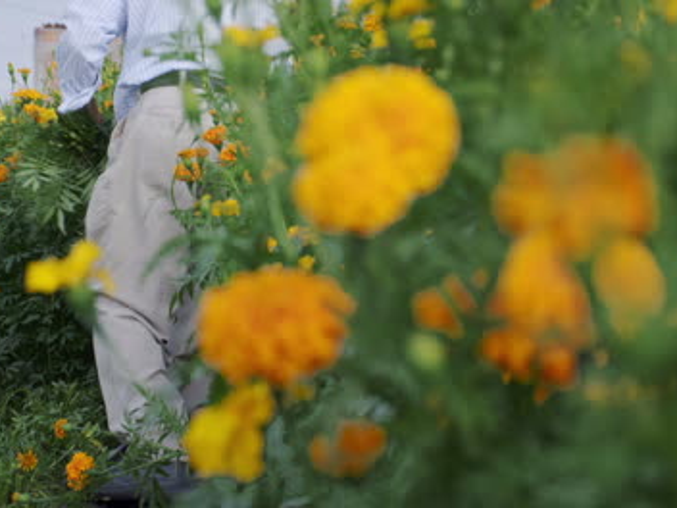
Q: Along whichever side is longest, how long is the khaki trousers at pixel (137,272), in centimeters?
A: 100.1cm
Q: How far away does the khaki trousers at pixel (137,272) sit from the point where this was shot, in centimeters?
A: 445.9cm
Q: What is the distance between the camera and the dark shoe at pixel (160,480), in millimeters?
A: 4013mm
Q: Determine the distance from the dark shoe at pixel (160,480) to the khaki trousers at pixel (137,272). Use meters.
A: 0.719m
